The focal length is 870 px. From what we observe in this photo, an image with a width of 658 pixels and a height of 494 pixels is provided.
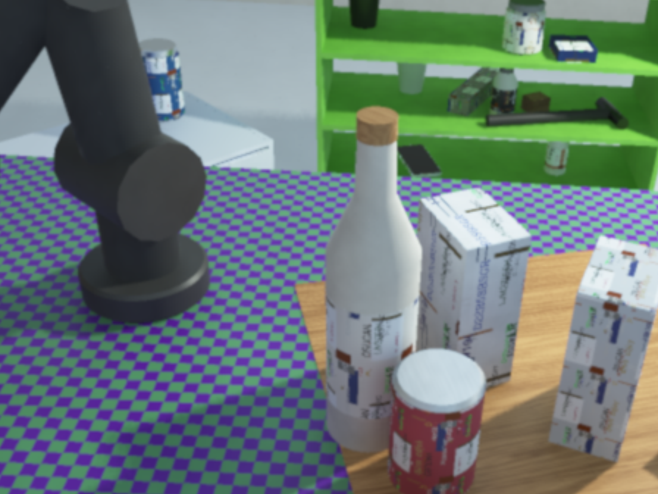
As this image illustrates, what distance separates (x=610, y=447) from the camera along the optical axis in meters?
0.735

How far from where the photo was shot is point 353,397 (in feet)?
2.387

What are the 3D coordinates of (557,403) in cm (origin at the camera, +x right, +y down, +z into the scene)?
(19.8, 13.6, 73.7)

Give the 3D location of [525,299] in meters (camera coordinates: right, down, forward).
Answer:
(0.216, 0.058, 0.945)

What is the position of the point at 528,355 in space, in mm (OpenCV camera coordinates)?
(201, 109, 865)

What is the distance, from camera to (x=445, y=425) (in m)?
0.655

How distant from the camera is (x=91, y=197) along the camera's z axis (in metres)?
0.862

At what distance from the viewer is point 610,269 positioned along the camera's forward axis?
2.296ft

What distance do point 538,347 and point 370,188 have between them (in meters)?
0.330

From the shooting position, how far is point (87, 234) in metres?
1.062

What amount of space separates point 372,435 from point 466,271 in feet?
0.535

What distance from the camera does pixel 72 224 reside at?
1.081m

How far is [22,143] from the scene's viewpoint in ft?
5.819

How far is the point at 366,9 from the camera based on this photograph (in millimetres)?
1775

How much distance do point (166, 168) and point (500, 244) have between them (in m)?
0.329
